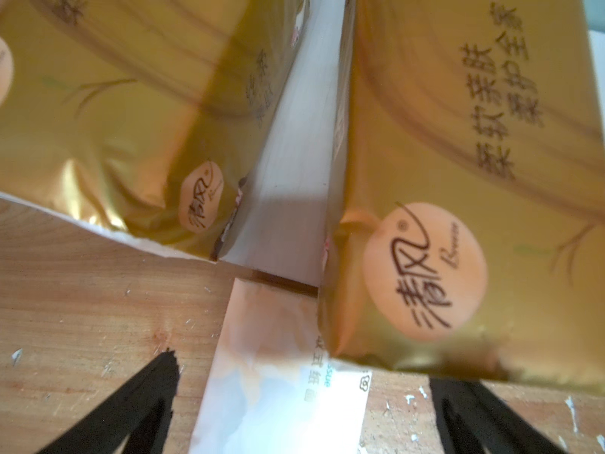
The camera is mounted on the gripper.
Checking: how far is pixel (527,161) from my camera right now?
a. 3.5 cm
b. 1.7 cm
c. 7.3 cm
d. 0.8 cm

c

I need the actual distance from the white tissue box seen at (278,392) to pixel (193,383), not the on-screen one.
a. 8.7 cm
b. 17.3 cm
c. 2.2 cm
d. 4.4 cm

a

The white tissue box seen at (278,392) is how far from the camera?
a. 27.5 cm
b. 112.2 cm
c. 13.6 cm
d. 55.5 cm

c

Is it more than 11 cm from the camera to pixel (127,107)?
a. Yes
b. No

b

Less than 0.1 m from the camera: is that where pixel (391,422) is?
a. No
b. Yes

a

